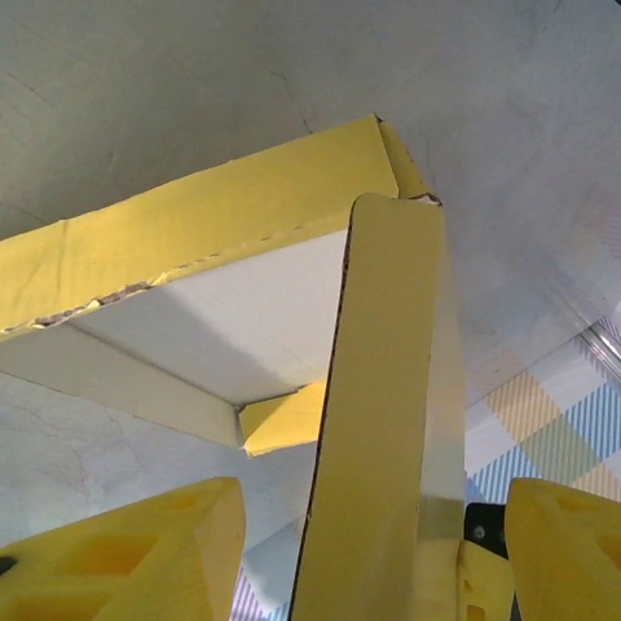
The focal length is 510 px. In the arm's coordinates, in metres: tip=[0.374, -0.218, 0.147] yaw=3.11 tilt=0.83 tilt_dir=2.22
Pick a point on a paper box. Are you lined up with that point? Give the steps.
Paper box: pixel (176, 304)
Going straight down, the gripper lands at: (371, 497)
Offset right in the image: about -0.015 m
Offset up in the image: about -0.067 m (as if seen from straight overhead; perspective puts the point's pixel above the landing spot)
Image right, in the arm's axes = (cos(yaw), sin(yaw)) = (cos(3.11), sin(3.11)) = (-1.000, 0.032)
Image up, in the arm's axes = (-sin(yaw), cos(yaw)) = (-0.032, -1.000)
Move = offset right * image right + offset up * image up = -0.015 * (-1.000, 0.032) + (-0.067) * (-0.032, -1.000) = (0.017, 0.067) m
Goal = tip + move = (0.374, -0.218) + (0.017, 0.067) = (0.391, -0.151) m
Length of the move = sqrt(0.017^2 + 0.067^2) = 0.069 m
Lined up (within 0.02 m)? 0.069 >= 0.02, so no
